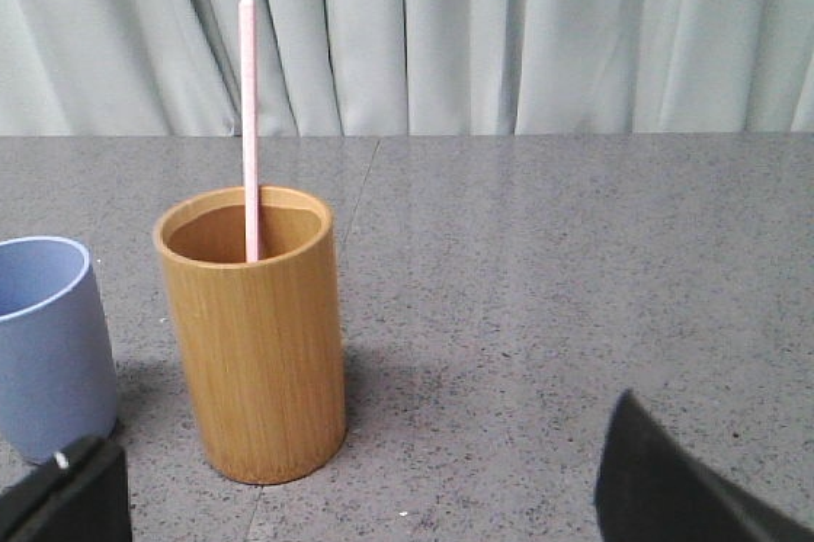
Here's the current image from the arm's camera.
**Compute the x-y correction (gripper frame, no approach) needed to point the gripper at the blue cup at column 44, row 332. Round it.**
To line the gripper up with the blue cup at column 44, row 332 in its own frame, it should move 14cm to the left and 7cm down.

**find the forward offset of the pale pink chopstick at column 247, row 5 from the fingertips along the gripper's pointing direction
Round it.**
26cm along the approach axis.

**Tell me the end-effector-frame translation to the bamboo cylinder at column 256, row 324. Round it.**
It's 4cm to the left, 5cm down and 18cm forward in the gripper's frame.

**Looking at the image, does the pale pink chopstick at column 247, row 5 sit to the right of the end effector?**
nope

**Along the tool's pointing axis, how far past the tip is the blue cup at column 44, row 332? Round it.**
20cm forward.

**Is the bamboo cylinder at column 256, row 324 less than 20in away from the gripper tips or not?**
yep

